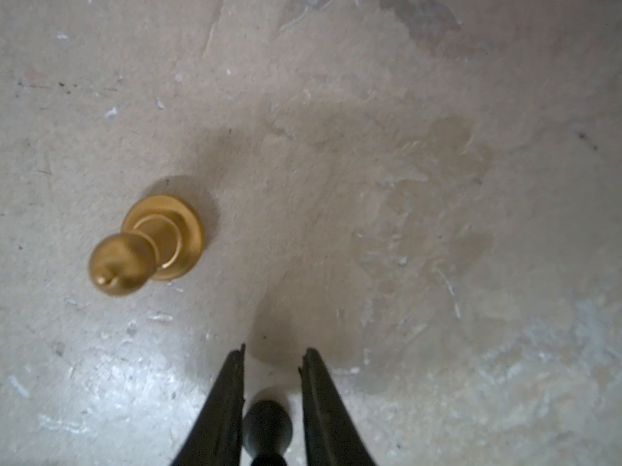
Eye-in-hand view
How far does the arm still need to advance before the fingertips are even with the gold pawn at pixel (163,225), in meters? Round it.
0.01 m forward.

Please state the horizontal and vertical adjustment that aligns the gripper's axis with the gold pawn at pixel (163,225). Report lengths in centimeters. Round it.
Aligning the claw with the gold pawn at pixel (163,225) in the end effector's frame takes 3 cm to the left and 4 cm up.

